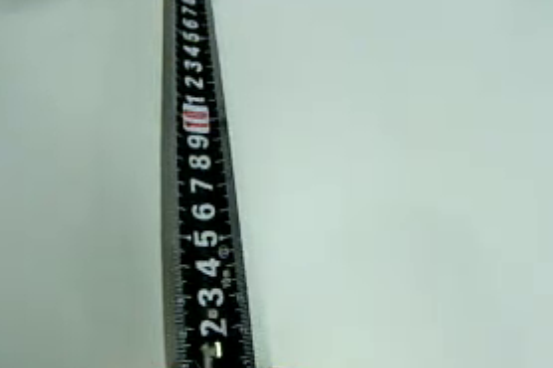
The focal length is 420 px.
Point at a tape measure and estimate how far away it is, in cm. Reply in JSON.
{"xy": [211, 345], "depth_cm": 12.3}
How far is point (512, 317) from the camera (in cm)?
13.0
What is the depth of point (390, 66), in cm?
19.0
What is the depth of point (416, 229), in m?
0.15
